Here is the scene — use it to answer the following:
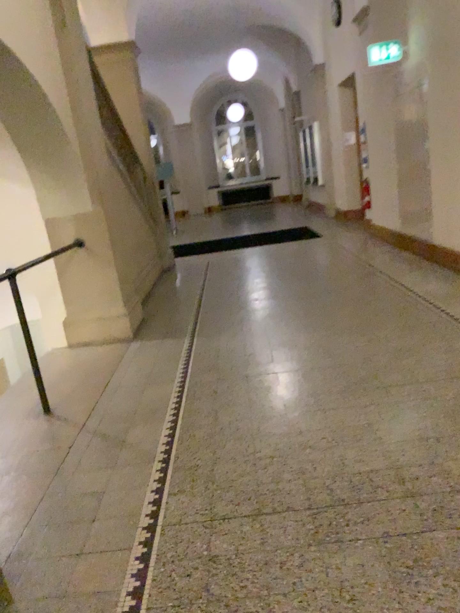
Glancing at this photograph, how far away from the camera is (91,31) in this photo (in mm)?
4938

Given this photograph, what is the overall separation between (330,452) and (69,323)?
2.98 meters

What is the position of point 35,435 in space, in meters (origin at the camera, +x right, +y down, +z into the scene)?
(-1.13, 0.80, 2.97)

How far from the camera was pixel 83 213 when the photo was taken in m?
4.39

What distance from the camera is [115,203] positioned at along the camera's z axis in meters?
4.91

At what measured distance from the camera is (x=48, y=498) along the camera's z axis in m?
2.33

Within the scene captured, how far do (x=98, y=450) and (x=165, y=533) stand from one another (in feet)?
2.76

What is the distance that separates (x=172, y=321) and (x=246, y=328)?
873 mm

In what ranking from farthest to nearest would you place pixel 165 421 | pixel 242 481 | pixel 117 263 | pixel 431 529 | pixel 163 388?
pixel 117 263 > pixel 163 388 > pixel 165 421 > pixel 242 481 > pixel 431 529

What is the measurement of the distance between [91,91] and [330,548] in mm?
4131

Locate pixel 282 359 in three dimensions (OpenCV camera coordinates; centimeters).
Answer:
(38, 42, 359)

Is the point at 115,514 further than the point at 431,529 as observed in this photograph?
Yes

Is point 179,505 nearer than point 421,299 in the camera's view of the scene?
Yes

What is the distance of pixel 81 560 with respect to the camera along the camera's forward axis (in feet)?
6.27

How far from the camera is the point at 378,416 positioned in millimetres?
2631

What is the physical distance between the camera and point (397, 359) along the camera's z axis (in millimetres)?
3307

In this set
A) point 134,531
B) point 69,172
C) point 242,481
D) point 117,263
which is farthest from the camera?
point 117,263

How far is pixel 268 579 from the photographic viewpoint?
5.59ft

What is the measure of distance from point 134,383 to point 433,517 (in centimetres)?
220

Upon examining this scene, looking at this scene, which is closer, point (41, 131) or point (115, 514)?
point (115, 514)

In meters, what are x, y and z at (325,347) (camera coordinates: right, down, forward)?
(0.70, 0.34, 3.68)

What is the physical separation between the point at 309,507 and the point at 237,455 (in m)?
0.54

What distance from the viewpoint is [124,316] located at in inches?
181
